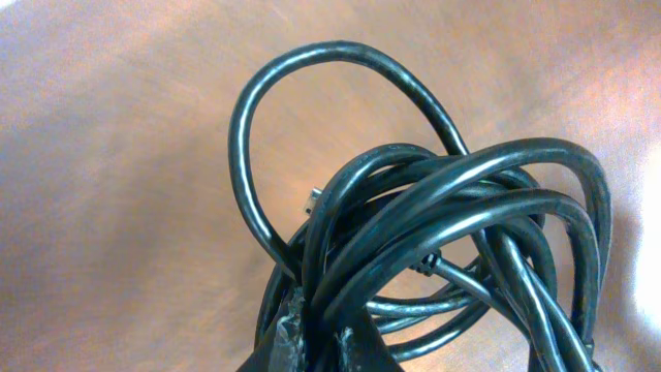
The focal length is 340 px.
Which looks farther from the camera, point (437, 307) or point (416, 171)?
point (437, 307)

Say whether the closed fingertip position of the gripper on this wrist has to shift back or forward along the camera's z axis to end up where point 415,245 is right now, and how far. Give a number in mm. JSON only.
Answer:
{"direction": "back", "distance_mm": 18}

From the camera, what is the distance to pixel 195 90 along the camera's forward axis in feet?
0.916

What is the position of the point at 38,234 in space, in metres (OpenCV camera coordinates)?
(-0.232, 0.038, 0.263)

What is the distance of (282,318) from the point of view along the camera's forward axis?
0.073 metres

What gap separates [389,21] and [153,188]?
0.236 m

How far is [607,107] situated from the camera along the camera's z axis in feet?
0.813

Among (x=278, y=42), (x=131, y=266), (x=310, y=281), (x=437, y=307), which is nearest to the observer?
(x=310, y=281)

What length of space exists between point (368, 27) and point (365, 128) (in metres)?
0.090

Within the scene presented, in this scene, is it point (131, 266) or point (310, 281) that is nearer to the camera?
point (310, 281)

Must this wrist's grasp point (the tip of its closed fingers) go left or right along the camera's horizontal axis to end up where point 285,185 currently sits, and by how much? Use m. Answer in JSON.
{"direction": "left", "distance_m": 0.034}

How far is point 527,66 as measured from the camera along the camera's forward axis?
0.260 meters

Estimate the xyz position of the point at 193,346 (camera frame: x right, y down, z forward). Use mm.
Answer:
(-97, 113, 235)

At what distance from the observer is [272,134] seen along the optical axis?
0.265m

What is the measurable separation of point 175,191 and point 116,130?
3.08 inches

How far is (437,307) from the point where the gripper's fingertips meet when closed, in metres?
0.047

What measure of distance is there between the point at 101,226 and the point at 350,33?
0.253 meters

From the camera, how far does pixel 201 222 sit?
0.254m

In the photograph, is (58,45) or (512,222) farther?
(58,45)

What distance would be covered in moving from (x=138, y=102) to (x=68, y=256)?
13.4 centimetres

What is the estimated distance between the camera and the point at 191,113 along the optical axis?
275mm

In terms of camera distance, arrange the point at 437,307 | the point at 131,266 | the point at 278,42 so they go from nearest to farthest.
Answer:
the point at 437,307
the point at 131,266
the point at 278,42

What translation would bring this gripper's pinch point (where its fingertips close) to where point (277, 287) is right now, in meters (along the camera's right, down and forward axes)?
(-0.016, -0.002, 0.011)

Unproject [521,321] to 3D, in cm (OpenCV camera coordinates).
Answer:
(5.8, 4.1, 10.2)

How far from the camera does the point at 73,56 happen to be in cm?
29.7

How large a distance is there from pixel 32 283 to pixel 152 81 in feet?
0.604

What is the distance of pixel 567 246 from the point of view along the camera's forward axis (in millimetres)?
226
